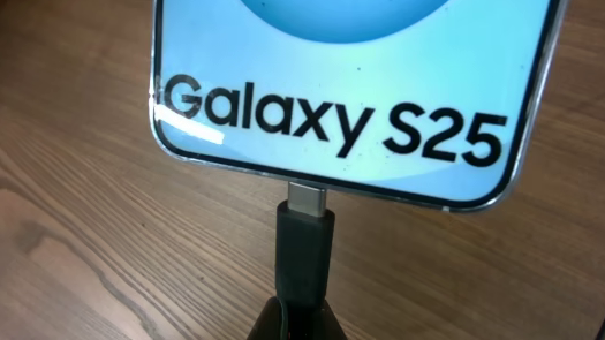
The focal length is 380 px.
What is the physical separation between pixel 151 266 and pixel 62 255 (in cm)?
13.4

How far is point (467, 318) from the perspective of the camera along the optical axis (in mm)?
338

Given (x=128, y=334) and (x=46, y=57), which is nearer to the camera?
(x=128, y=334)

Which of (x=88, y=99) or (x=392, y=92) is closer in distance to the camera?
(x=392, y=92)

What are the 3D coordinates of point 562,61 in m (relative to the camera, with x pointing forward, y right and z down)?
(0.377, 0.261, -0.109)

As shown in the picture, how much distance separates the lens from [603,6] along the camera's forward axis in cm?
38.1

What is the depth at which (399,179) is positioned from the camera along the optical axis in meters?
0.05

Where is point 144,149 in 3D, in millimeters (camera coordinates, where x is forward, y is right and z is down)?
(476, -202, -26)

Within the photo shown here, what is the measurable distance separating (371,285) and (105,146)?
1.253 feet

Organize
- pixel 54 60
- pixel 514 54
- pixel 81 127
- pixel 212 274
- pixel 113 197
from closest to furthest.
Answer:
pixel 514 54, pixel 212 274, pixel 113 197, pixel 81 127, pixel 54 60

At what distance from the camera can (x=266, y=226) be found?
0.41 m

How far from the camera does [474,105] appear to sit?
4.8 centimetres

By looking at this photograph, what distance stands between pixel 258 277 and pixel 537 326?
0.26 meters

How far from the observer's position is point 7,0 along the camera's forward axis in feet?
2.06

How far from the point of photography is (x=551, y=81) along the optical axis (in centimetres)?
37.4

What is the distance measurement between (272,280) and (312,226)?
334 mm

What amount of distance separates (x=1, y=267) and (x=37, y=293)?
74 millimetres

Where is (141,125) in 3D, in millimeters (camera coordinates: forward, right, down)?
(487, -211, -59)

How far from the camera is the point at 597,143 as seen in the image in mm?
349

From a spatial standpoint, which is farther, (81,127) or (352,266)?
(81,127)

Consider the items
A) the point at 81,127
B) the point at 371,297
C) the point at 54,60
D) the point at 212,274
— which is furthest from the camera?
the point at 54,60

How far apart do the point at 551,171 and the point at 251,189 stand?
0.30m

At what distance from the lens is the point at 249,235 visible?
0.41 metres
